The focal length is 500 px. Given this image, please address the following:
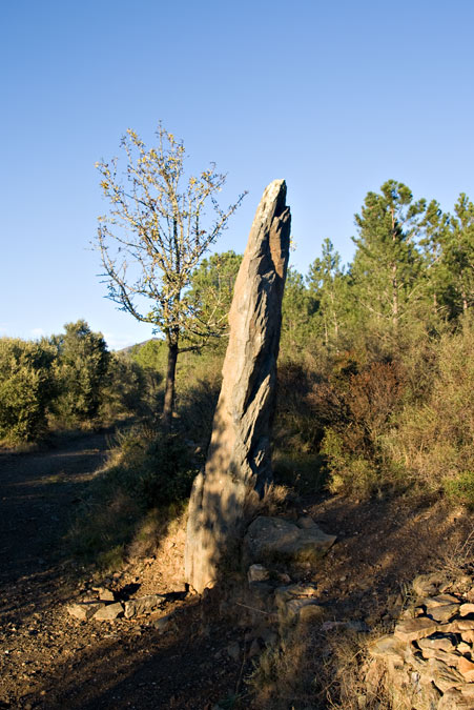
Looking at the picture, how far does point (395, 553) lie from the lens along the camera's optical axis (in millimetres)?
6156

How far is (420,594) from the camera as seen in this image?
15.8 feet

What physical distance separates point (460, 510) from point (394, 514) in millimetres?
974

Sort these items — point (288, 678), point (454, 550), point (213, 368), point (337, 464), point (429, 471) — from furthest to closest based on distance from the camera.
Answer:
point (213, 368), point (337, 464), point (429, 471), point (454, 550), point (288, 678)

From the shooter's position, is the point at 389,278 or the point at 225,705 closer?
the point at 225,705

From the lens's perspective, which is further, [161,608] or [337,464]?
[337,464]

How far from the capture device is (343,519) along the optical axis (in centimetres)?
775

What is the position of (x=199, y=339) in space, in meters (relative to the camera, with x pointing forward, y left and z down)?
(12.01, 0.90, -0.38)

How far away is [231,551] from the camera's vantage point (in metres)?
7.07

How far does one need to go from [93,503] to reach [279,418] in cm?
491

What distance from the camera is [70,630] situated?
6.86 m

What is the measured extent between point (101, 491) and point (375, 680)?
8.49 m

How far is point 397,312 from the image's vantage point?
1756cm

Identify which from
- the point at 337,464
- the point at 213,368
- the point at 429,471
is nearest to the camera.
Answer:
the point at 429,471

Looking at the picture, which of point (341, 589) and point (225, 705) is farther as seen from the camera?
point (341, 589)

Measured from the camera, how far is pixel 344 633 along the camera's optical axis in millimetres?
4590

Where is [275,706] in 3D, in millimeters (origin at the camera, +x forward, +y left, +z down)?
(4242, -328, 2957)

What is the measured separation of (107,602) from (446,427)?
5.95 m

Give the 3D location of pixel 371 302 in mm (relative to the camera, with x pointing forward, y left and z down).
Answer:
(18922, -5055, -1975)

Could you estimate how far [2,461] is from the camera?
1717 cm

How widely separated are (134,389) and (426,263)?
61.1 ft

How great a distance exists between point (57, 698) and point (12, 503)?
298 inches

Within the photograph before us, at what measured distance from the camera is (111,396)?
28203mm
